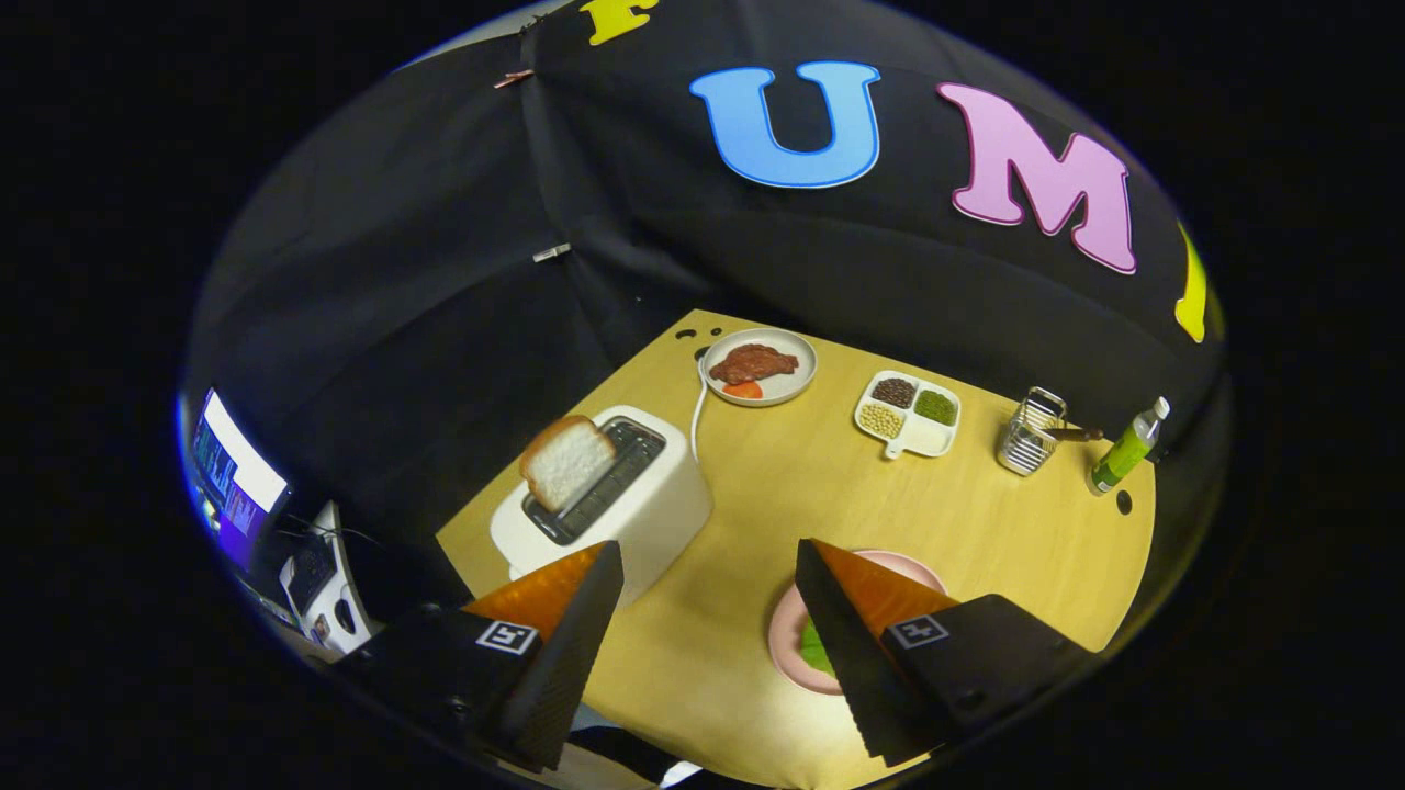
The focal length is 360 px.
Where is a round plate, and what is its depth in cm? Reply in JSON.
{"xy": [790, 384], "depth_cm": 59.6}
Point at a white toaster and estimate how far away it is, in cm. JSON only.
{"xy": [604, 499], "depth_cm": 29.0}
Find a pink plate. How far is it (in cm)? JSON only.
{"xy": [790, 642], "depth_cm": 29.1}
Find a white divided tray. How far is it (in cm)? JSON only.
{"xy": [928, 437], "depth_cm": 45.6}
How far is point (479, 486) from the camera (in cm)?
81.9
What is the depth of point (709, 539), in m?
0.418
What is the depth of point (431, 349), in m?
0.629
